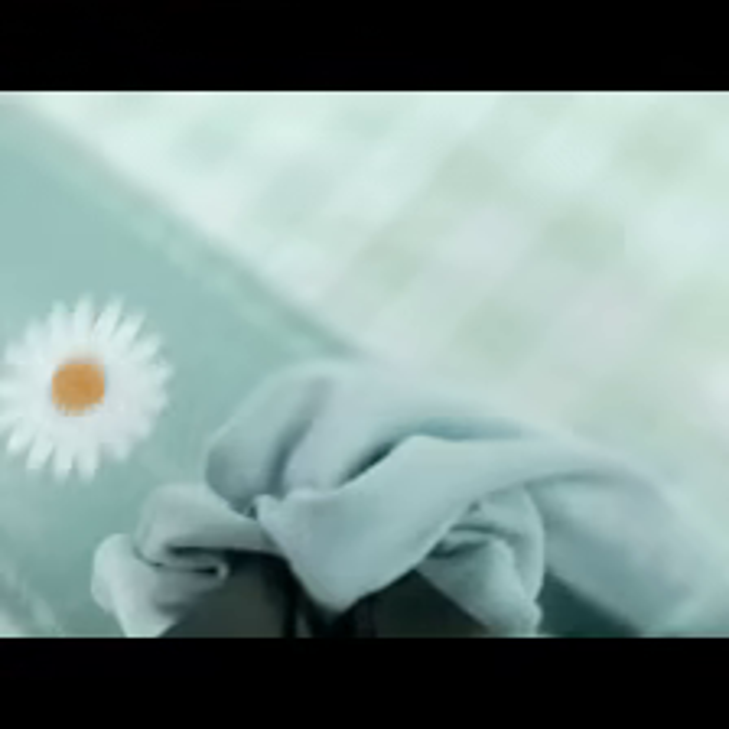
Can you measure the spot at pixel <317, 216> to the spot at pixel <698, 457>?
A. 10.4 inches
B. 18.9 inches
A. 10.4 inches
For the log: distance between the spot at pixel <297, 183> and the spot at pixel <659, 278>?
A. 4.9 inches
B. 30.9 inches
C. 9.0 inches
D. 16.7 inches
C. 9.0 inches
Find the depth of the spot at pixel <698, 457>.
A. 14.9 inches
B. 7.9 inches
A. 14.9 inches
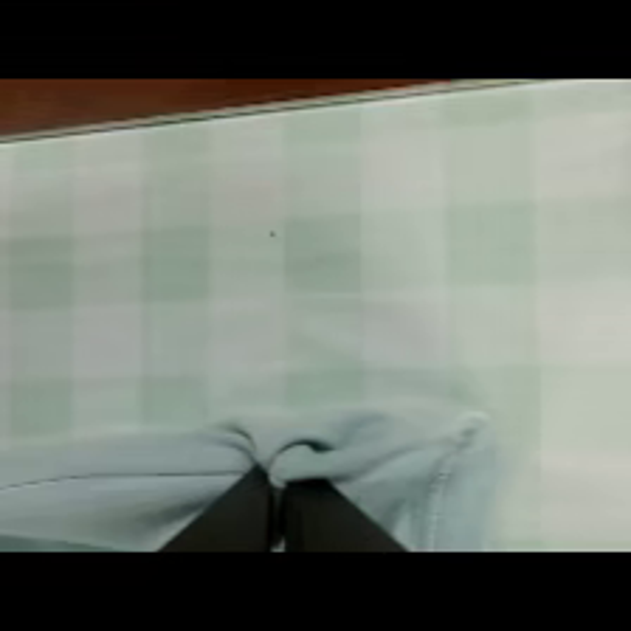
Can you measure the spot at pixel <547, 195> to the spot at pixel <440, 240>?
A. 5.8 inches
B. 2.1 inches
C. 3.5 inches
B. 2.1 inches
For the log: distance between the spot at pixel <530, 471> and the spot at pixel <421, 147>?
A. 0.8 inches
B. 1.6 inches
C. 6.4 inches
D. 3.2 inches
C. 6.4 inches
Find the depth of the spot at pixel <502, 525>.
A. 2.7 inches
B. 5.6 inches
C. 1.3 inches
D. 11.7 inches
D. 11.7 inches
